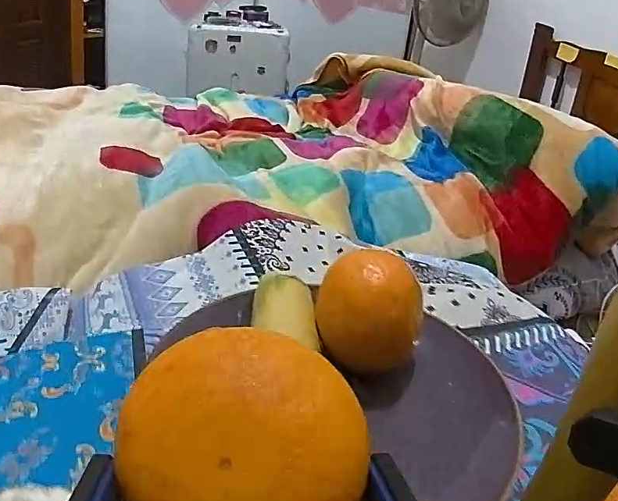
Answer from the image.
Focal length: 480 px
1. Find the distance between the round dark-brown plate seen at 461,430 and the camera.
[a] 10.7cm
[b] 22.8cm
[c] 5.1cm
[b]
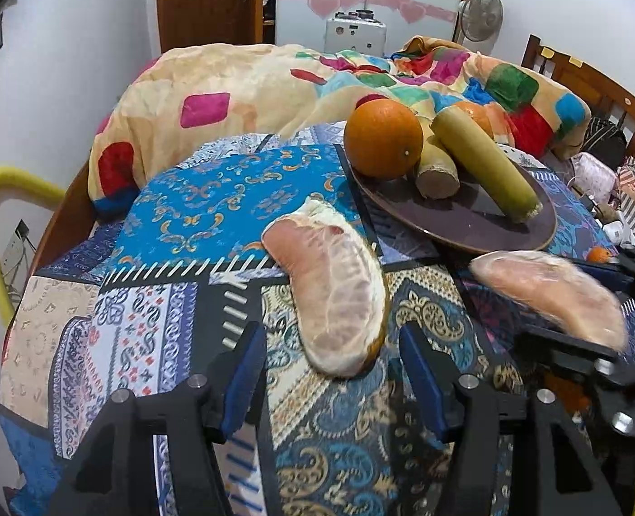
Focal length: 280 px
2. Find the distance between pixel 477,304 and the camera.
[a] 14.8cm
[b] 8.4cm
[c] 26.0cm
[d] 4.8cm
[a]
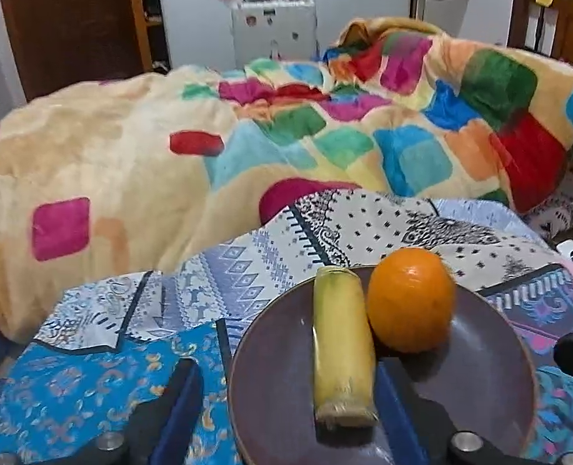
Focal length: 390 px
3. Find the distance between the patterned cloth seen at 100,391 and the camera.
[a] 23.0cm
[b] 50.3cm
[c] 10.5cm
[a]
